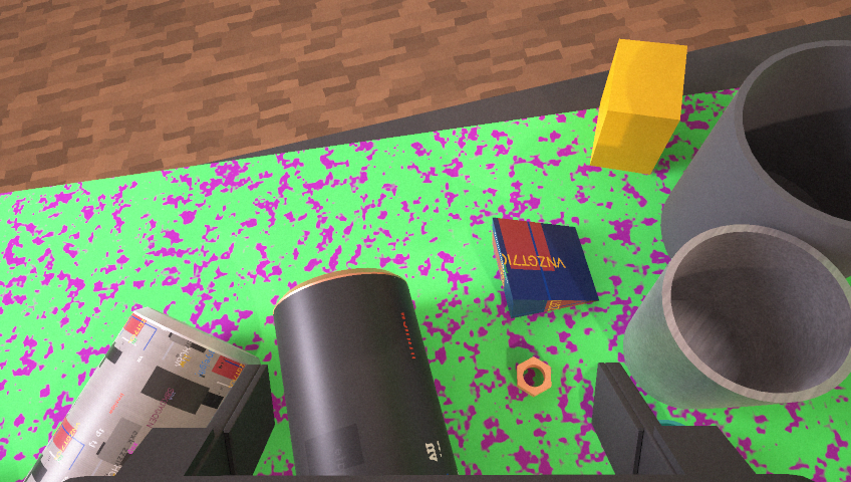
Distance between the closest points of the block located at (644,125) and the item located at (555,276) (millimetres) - 41mm
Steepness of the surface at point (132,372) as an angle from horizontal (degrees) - 2°
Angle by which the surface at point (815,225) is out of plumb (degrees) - 0°
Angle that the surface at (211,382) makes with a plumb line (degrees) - 35°
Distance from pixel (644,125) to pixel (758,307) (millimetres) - 100mm
